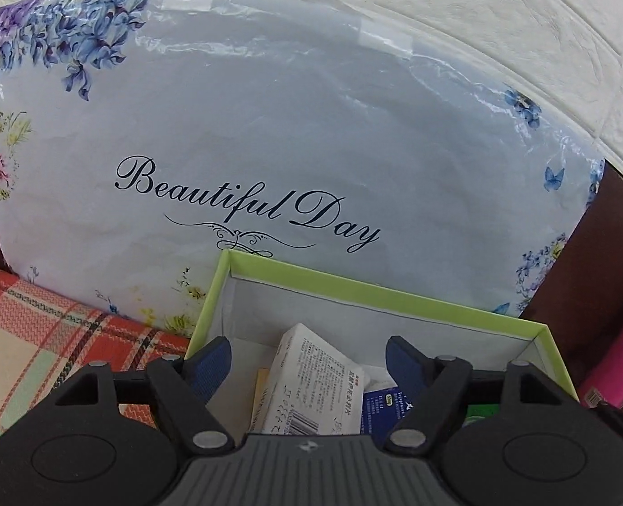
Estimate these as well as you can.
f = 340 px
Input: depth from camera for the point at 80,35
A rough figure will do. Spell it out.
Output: Thirteen centimetres.
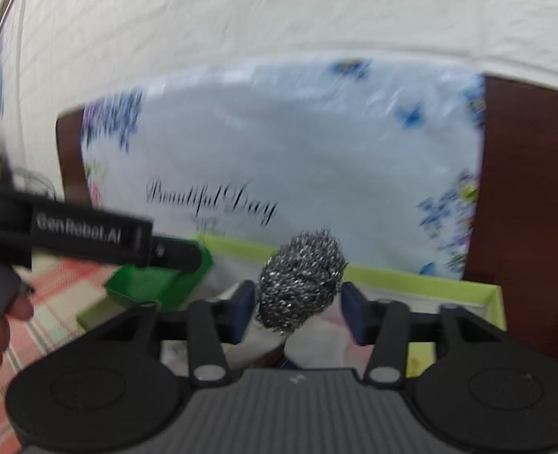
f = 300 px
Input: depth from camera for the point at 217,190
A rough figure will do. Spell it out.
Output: Twenty-seven centimetres.
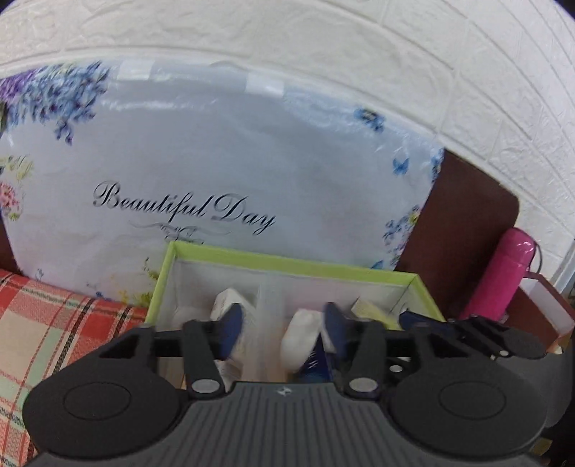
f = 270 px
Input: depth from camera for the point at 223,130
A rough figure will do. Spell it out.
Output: Nineteen centimetres.
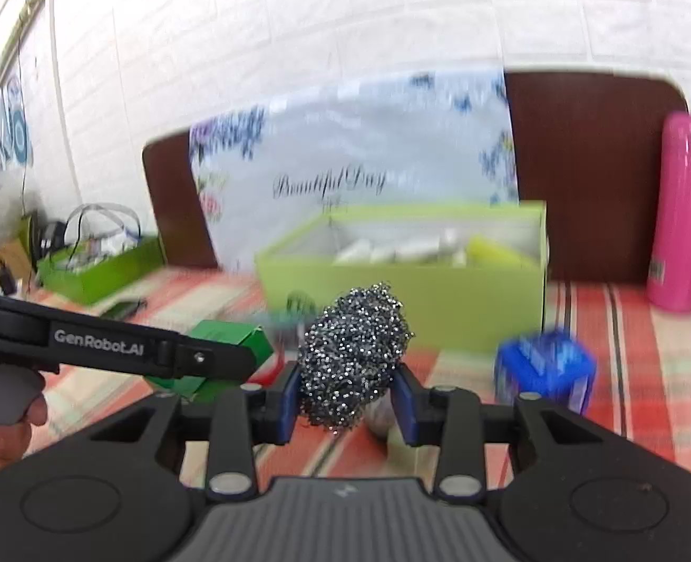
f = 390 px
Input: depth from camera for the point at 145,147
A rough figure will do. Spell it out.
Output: Sixty-six centimetres.
